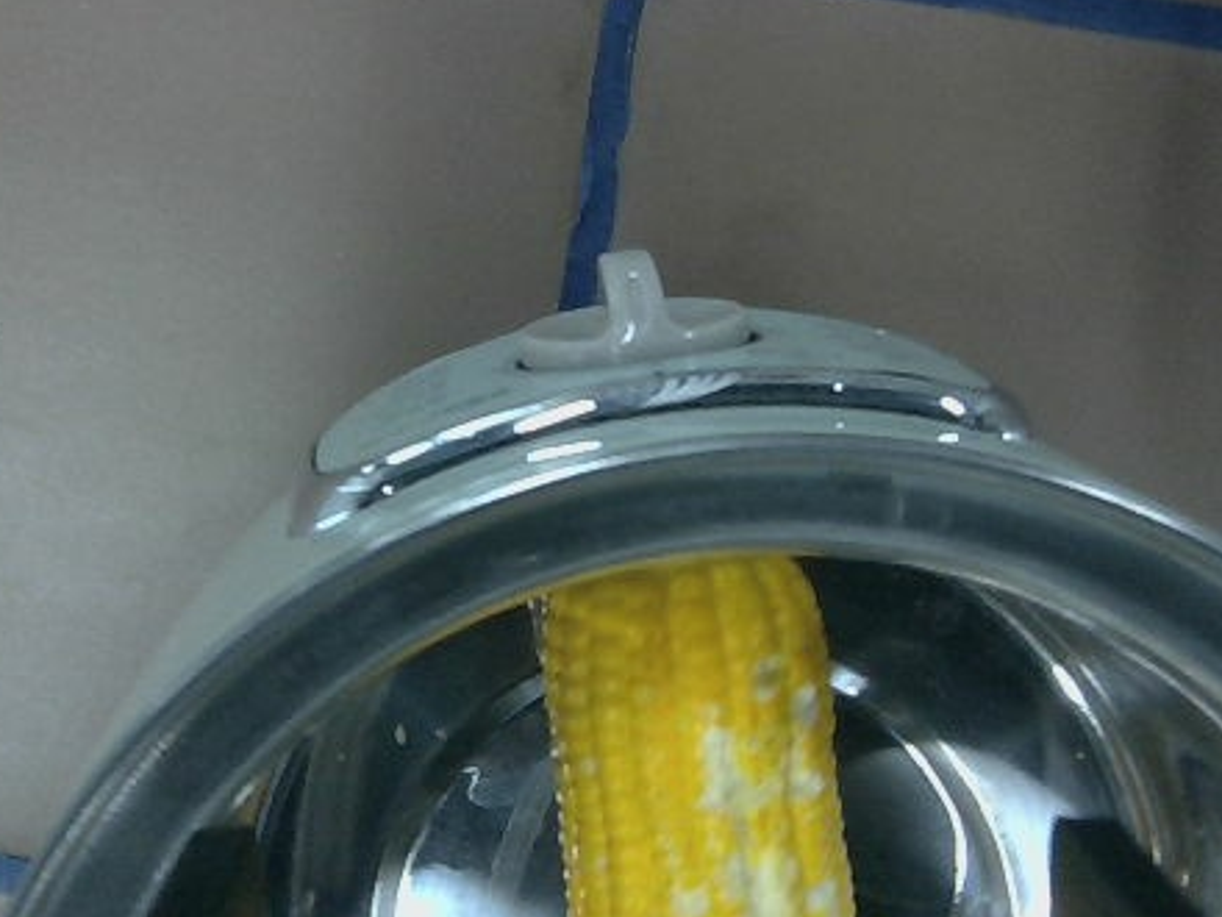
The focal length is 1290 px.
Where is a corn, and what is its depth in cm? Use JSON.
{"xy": [712, 915], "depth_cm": 21.7}
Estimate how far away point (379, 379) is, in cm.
30.2
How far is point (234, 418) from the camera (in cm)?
30.2
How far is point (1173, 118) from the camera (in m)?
0.300
